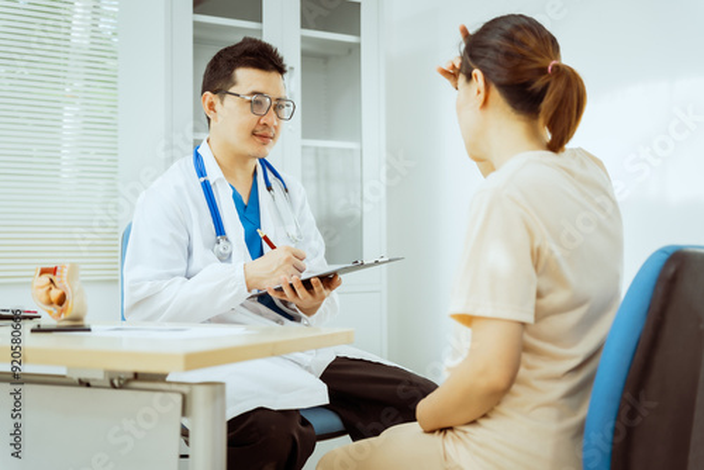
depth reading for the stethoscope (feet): 7.9
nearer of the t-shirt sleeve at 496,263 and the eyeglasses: t-shirt sleeve
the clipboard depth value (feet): 6.2
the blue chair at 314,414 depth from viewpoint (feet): 6.8
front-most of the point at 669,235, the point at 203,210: point at 203,210
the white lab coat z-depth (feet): 6.7
